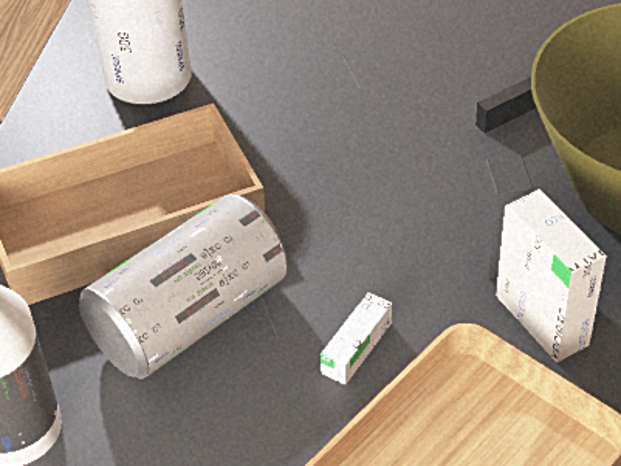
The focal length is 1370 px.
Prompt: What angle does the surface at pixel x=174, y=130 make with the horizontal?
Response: 90°.

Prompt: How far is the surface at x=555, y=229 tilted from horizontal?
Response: 0°.

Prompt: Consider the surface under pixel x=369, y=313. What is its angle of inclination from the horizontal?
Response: 1°.

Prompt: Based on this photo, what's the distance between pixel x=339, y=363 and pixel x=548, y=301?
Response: 13 cm.

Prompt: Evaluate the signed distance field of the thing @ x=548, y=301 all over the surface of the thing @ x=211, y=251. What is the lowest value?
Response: 14 cm.

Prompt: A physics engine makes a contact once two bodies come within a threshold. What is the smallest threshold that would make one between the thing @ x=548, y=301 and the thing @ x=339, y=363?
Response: 7 cm.

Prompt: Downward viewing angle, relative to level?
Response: 47°.

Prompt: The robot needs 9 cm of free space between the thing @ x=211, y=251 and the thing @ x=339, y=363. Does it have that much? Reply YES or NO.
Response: NO.

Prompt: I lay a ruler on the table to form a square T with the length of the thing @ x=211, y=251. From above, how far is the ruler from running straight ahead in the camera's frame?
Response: 43°.

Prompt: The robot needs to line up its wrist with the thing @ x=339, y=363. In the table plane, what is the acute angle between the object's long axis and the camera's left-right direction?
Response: 58°.

